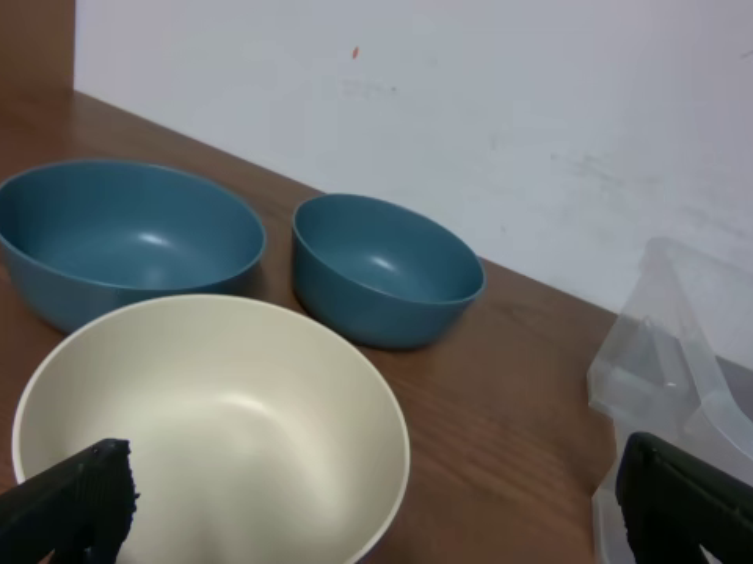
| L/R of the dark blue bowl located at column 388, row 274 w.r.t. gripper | Right |
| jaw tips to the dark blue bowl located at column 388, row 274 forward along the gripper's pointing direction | 0.383 m |
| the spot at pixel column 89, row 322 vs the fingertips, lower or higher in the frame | Higher |
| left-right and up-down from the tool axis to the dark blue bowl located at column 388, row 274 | Right 0.022 m; down 0.141 m |
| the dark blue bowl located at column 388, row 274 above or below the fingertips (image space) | Above |
